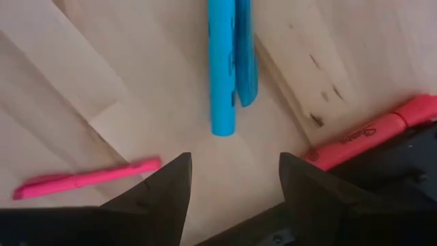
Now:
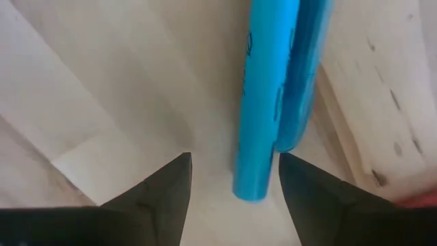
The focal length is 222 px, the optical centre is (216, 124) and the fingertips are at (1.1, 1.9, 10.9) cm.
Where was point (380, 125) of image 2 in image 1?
[309, 80]
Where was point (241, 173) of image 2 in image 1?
[214, 117]
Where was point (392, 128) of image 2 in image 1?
[317, 82]
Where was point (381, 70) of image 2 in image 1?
[300, 41]
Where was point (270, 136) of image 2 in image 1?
[227, 86]
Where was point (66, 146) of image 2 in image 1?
[98, 110]
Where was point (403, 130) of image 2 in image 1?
[326, 82]
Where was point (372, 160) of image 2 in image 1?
[309, 107]
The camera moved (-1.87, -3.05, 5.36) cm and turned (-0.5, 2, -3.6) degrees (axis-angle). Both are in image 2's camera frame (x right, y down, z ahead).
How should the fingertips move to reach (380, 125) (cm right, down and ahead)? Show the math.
In image 1: (309, 80)
Lens distortion: small
Corrected for the turn = (309, 80) rotated by (0.5, -2, 3.6) degrees = (303, 84)
Shift in x = 303 - 380 = -77 px
Pixels from centre = 303 - 216 = 87 px
Depth = (focal length × move right - pixels from centre × move ahead) / shift = (222 × (-1.87) - 87 × 5.36) / (-77) = (-415.14 - 466.32) / (-77) = -881.46 / (-77) = 11.4 cm
Right of the camera = (x - centre x) × depth / focal length = (380 - 216) × 11.4 / 222 = 8.4 cm
Down from the camera = (y - centre y) × depth / focal length = (125 - 124) × 11.4 / 222 = 0.1 cm
From the fingertips = (right, down, depth) - fingertips = (8.4, 0.1, 11.4) - (1.1, 1.9, 10.9) = (7.3, -1.8, 0.5) cm
Between the fingers? no
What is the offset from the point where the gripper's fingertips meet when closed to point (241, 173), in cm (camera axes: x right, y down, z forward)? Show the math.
In image 1: (214, 117)
Lens distortion: small
Corrected for the turn = (214, 117) rotated by (0.5, -2, 3.6) degrees = (207, 115)
Shift in y = 115 - 173 = -58 px
Pixels from centre = 115 - 124 = -9 px
Depth = (focal length × move down - pixels from centre × move ahead) / shift = (222 × (-3.05) - (-9) × 5.36) / (-58) = (-677.1 - (-48.24)) / (-58) = -628.86 / (-58) = 10.8 cm
Right of the camera = (x - centre x) × depth / focal length = (241 - 216) × 10.8 / 222 = 1.2 cm
Down from the camera = (y - centre y) × depth / focal length = (173 - 124) × 10.8 / 222 = 2.4 cm
From the fingertips = (right, down, depth) - fingertips = (1.2, 2.4, 10.8) - (1.1, 1.9, 10.9) = (0.1, 0.5, -0.1) cm
Between the fingers? yes
